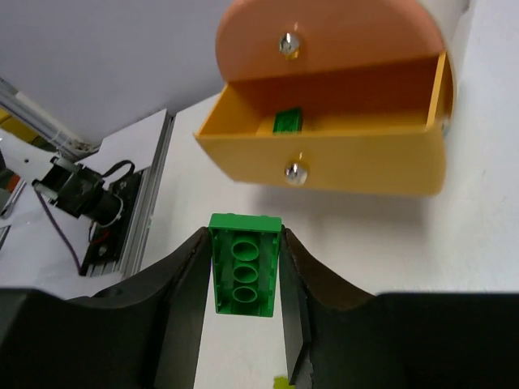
- To pick up the shiny knob at (296,174), how wide is it across? Tell me briefly.
- Around 20 millimeters, I'd say.
- Where along the depth axis is the dark green lego at (246,241), counting from the camera? Tell me briefly.
- Close to 140 millimeters.
